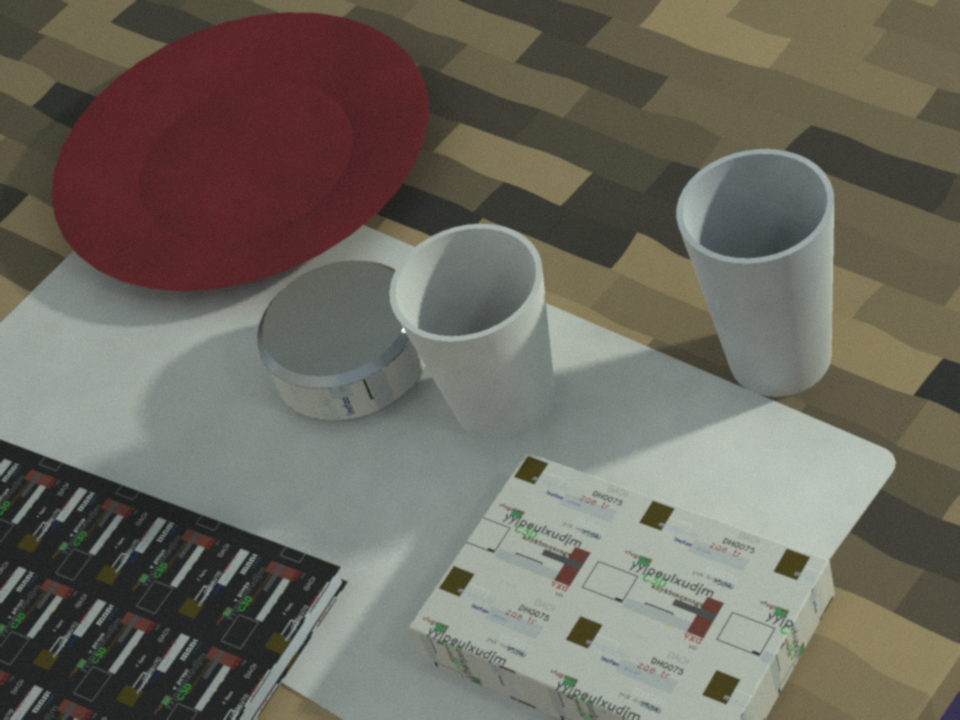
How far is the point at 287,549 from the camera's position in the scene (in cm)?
97.1

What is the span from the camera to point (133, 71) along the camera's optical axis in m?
1.23

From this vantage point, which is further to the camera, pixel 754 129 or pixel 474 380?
pixel 754 129

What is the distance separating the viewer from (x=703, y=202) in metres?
0.95

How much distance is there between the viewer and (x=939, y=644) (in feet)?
2.88

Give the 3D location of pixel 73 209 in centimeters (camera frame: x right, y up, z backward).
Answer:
(-23.1, 8.5, -116.0)

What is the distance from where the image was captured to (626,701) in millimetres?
860

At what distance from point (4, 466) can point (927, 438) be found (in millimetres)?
461

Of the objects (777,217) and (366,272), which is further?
(366,272)

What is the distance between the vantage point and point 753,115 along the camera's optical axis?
1.11 metres

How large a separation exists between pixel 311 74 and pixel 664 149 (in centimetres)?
22.7

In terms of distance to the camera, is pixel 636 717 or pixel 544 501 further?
pixel 544 501

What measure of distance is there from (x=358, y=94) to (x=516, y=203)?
134 millimetres

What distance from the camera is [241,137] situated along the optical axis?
3.887 feet

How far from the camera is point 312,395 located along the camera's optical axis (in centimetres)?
101.6

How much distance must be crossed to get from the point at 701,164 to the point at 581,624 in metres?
0.31

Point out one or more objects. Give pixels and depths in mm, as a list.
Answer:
- box (620, 604): 892 mm
- cup (772, 291): 915 mm

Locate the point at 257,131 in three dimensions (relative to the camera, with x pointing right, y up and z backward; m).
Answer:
(-0.129, 0.132, -1.185)
